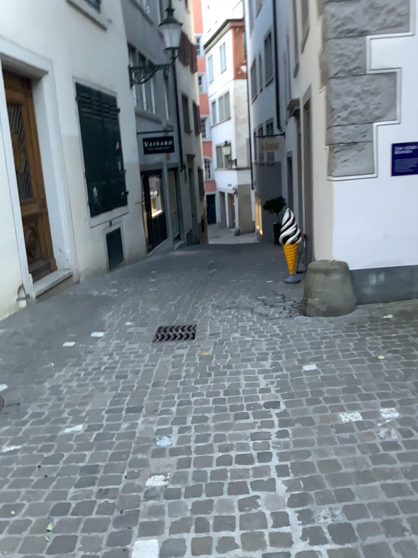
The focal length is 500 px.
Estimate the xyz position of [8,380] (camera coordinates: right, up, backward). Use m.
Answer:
(-1.41, -0.71, -3.53)

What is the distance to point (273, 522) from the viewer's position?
188cm

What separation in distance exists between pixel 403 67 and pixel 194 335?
2.89 metres

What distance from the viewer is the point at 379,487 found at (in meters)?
1.99

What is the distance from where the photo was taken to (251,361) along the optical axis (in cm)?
356

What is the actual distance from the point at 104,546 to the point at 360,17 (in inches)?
166

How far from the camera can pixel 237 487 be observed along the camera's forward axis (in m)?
2.12

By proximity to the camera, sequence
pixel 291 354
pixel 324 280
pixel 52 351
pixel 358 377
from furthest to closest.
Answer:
pixel 324 280 → pixel 52 351 → pixel 291 354 → pixel 358 377

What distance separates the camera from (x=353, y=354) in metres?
3.45

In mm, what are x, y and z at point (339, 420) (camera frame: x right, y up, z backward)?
(660, -717, -2552)

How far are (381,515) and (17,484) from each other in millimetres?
1554

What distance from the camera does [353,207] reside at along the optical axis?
4.51 m

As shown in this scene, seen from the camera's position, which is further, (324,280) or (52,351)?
(324,280)

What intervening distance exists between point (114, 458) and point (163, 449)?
241mm

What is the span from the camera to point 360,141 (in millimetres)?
4394

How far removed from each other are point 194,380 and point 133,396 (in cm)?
42

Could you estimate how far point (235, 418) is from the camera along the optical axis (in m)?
2.73

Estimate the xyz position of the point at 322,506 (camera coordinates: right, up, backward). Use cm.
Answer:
(43, -87, -193)

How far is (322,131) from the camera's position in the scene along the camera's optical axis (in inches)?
174

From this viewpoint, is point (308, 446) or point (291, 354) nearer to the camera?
point (308, 446)

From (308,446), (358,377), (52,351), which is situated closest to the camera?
(308,446)

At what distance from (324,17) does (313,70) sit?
45cm
